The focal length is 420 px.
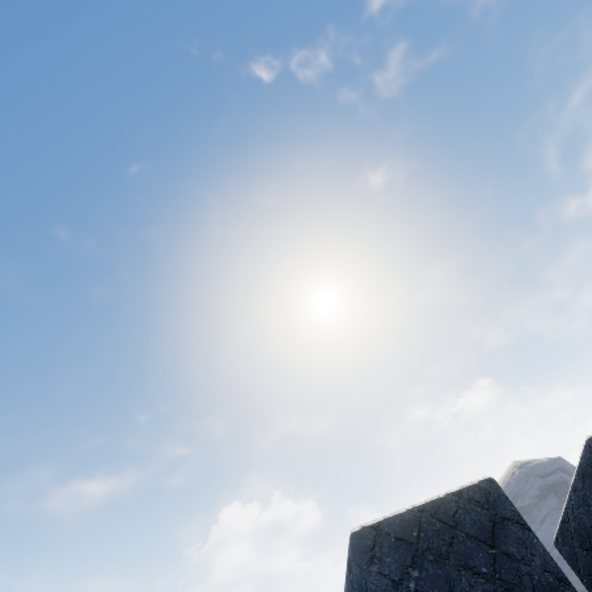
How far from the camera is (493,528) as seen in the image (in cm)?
300

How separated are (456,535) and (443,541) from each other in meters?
0.12

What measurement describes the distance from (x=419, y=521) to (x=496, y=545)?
0.55 m

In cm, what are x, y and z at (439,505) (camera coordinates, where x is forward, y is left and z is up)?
(305, -105, -155)

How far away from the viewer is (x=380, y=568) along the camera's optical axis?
264 centimetres

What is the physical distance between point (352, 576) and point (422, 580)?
1.52ft

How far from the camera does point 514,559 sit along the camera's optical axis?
2.86 meters

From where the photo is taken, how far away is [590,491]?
12.7 ft

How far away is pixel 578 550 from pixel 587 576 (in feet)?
0.77

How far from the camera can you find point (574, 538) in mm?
4051

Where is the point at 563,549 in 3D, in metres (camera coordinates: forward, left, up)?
(4.16, -2.67, -2.55)

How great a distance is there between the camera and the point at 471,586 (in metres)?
2.67

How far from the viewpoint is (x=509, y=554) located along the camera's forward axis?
113 inches

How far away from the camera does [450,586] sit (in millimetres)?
2645

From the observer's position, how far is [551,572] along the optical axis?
2840mm

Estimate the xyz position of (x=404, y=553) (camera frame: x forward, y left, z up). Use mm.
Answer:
(2743, -713, -1716)
